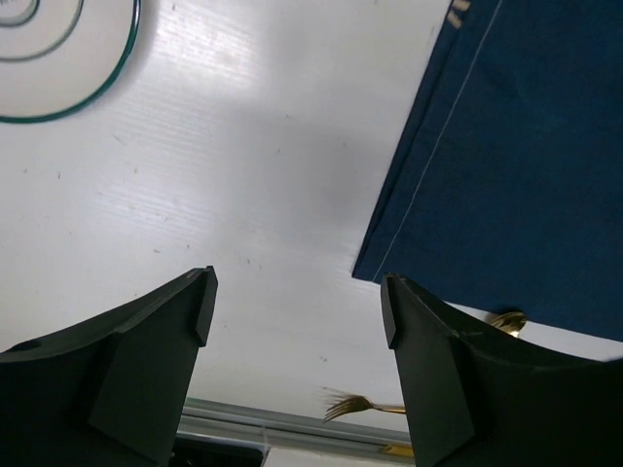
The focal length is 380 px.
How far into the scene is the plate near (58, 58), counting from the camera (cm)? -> The camera is 25.1 centimeters from the plate near (58, 58).
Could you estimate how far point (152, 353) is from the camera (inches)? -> About 4.0 inches from the camera.
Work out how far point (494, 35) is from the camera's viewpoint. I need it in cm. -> Point (494, 35) sits about 26.5 centimeters away.
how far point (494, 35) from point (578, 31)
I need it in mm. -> Straight line: 61 millimeters.
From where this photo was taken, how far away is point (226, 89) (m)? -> 0.269 meters or so.
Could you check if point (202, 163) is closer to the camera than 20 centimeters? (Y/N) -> N
